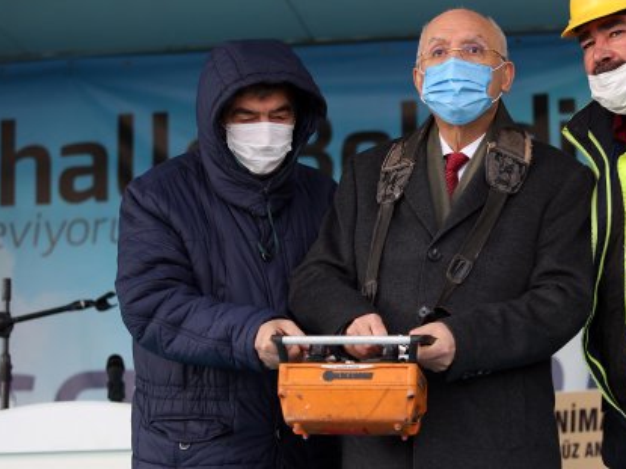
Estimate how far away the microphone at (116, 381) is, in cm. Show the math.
Edge pixels: (115, 354), (115, 402)
Real size across the view ≈ 20.4 cm
Apparent size = 402 − 354 = 48 px
Focal length ≈ 1260 px
Depth = focal length × real size / apparent size = 1260 × 20.4 / 48 = 535.5 cm
